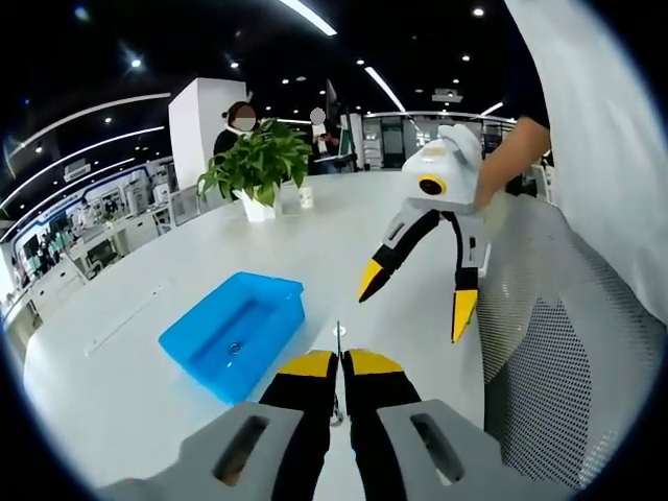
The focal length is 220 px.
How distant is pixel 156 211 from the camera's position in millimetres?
1929

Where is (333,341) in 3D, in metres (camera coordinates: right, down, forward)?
(-0.006, 0.106, 0.243)

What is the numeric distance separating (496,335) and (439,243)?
10.25 inches

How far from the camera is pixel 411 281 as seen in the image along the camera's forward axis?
0.332 meters

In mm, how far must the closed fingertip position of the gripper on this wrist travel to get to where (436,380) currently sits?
129

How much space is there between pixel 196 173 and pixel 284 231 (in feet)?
10.059

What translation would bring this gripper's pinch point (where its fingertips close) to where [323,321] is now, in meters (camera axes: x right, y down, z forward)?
(-0.023, 0.033, 0.159)

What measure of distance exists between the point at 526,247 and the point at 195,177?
3.660 meters

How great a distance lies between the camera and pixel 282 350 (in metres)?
0.235

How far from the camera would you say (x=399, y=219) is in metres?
0.245

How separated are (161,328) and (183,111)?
146.73 inches

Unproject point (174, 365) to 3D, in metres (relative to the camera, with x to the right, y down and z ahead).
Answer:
(-0.215, 0.151, 0.201)

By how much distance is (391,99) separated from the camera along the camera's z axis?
4.534 metres

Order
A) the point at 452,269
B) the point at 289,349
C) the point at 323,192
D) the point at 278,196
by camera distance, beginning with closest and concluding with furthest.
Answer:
1. the point at 289,349
2. the point at 452,269
3. the point at 278,196
4. the point at 323,192

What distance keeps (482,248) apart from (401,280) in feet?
0.560

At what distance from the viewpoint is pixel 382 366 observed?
0.281ft

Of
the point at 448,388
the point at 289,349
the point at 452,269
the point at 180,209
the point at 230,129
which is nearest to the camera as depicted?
the point at 448,388

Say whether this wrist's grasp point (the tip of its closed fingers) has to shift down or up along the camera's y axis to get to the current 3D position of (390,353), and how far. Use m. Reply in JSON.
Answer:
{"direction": "down", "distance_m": 0.053}

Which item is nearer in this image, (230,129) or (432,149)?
(432,149)

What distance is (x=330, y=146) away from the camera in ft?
7.115

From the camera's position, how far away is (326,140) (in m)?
2.191

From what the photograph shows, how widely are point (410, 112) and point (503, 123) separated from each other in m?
2.703

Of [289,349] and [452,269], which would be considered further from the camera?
[452,269]

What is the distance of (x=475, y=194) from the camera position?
175 millimetres

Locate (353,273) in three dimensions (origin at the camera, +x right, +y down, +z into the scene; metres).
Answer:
(0.025, 0.038, 0.372)

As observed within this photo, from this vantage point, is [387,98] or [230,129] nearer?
[230,129]

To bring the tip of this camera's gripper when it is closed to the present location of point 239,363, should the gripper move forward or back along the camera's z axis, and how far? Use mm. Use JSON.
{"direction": "forward", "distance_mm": 53}
